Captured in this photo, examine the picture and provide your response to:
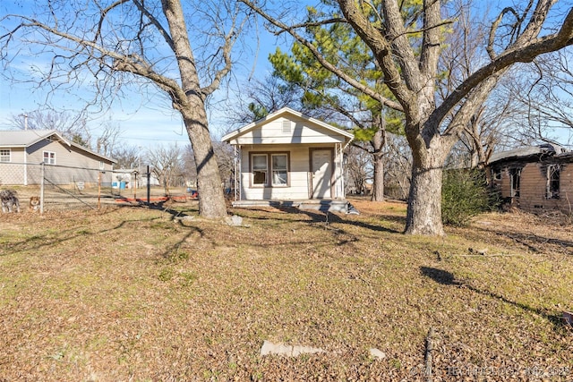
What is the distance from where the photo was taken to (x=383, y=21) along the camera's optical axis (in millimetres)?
7008

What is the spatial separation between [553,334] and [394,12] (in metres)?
6.32

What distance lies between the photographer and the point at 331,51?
46.3 ft

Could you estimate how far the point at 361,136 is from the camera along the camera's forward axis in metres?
15.4

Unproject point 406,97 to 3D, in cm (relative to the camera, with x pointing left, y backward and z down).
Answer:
(-237, -647, -185)

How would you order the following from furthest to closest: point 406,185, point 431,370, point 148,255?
1. point 406,185
2. point 148,255
3. point 431,370

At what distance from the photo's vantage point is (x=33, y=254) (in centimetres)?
494

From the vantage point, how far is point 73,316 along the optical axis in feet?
11.3

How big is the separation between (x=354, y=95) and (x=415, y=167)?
890cm

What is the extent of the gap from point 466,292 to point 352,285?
1410 mm

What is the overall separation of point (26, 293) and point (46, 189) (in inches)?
781

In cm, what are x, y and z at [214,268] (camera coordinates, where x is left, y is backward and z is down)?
(109, -495, 118)

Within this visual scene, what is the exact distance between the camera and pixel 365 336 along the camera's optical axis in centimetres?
335

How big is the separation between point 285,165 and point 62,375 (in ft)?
38.9

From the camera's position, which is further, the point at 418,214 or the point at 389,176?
the point at 389,176

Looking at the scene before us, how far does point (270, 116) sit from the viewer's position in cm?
1277

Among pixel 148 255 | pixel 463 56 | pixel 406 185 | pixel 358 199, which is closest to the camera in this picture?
pixel 148 255

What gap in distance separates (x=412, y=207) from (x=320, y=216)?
3594 mm

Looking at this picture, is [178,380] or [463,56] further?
[463,56]

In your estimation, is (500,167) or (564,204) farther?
(500,167)

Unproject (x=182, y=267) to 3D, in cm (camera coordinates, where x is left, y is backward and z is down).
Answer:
(156, -487, 115)

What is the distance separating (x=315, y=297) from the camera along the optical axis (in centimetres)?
419

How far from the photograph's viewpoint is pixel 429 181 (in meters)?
6.86
